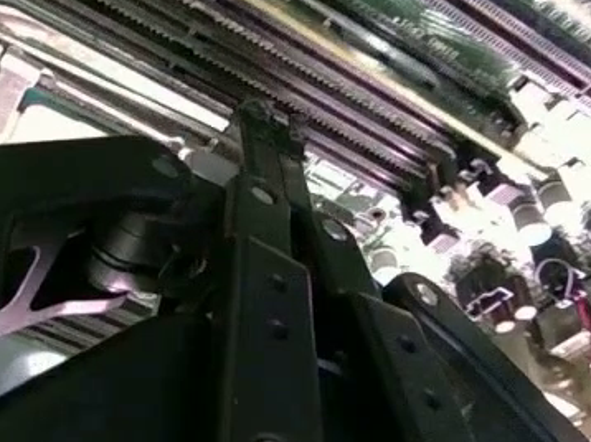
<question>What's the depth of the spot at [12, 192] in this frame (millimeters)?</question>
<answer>Roughly 84mm from the viewpoint.</answer>
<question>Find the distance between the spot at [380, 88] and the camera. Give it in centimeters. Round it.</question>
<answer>The spot at [380, 88] sits about 16cm away.</answer>
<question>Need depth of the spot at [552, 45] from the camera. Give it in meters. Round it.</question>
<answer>Roughly 0.14m from the viewpoint.</answer>
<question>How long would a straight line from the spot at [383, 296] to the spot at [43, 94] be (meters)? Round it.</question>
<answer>I get 0.09m.</answer>
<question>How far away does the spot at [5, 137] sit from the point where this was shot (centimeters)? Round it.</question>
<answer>Somewhere near 16cm.</answer>
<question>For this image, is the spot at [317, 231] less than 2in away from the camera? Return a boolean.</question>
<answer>False</answer>
